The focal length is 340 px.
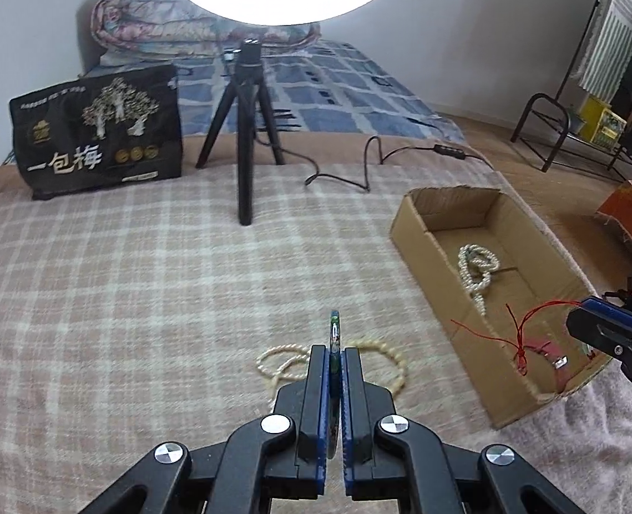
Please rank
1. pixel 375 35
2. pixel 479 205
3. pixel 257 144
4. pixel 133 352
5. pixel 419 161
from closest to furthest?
1. pixel 133 352
2. pixel 479 205
3. pixel 257 144
4. pixel 419 161
5. pixel 375 35

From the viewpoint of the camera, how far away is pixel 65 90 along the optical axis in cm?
28.8

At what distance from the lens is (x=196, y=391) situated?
0.771ft

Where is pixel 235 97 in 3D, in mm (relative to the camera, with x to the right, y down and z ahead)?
(-93, -182, 355)

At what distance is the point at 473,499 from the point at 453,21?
1915 mm

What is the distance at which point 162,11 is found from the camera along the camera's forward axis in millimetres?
728

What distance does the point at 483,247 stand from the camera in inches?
15.80

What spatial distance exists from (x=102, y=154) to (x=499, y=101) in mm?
2133

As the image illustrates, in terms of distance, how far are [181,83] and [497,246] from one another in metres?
0.74

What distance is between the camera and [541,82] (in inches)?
64.87

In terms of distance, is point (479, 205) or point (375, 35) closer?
point (479, 205)

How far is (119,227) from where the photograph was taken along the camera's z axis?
33.9 centimetres

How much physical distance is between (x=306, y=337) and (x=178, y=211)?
21.1 centimetres

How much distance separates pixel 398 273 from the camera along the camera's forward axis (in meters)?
0.35

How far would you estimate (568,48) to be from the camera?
1443 millimetres

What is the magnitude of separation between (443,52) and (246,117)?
1642mm

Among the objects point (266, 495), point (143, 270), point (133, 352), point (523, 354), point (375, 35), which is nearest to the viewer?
point (266, 495)

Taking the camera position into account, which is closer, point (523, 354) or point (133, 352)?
point (133, 352)

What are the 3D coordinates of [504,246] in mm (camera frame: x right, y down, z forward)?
(248, -16, 404)

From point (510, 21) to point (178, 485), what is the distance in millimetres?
2165

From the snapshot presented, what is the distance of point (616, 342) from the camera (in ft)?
0.39

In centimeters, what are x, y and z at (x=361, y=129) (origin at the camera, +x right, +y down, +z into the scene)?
(8.6, -24.6, 62.4)

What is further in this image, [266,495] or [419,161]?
[419,161]
